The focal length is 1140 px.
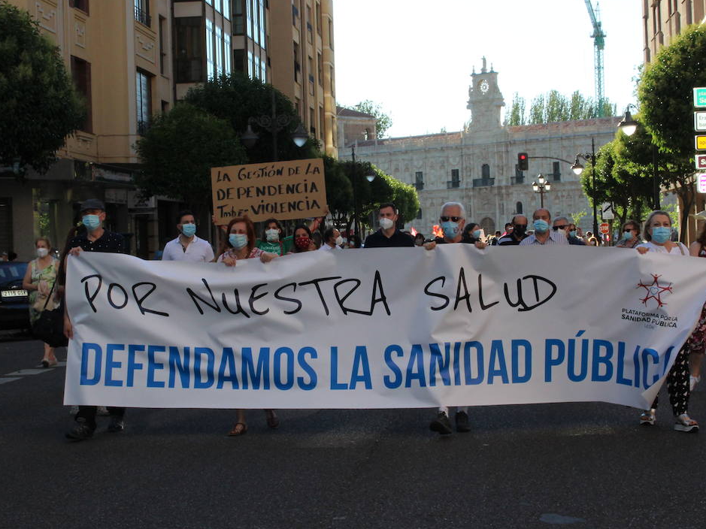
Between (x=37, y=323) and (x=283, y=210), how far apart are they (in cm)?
865

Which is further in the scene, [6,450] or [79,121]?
[79,121]

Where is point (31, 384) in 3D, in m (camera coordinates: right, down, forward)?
(-3.60, 1.35, 12.76)

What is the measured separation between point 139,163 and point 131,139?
878mm

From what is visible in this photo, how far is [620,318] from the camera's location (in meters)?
8.94

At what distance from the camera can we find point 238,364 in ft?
29.4

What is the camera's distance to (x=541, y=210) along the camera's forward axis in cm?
1335

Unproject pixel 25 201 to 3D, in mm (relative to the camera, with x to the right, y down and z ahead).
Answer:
(-8936, -1714, 30929)

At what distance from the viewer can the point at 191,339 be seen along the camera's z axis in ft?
29.8

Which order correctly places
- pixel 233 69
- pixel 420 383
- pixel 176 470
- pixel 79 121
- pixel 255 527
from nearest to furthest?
1. pixel 255 527
2. pixel 176 470
3. pixel 420 383
4. pixel 79 121
5. pixel 233 69

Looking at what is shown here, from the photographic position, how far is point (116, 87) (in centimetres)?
3543

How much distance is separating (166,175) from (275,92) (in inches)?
297

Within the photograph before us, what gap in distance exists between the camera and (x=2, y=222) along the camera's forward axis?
3084 centimetres

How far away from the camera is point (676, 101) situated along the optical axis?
3242cm

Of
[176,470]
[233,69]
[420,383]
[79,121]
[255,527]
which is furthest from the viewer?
[233,69]

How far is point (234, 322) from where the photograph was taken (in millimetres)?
9092

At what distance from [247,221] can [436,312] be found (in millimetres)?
1761

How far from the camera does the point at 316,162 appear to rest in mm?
17771

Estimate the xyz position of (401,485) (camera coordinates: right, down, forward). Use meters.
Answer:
(0.28, 1.31, 6.78)

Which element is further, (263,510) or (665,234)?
(665,234)

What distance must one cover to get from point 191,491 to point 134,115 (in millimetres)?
30845

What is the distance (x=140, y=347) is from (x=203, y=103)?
3283cm
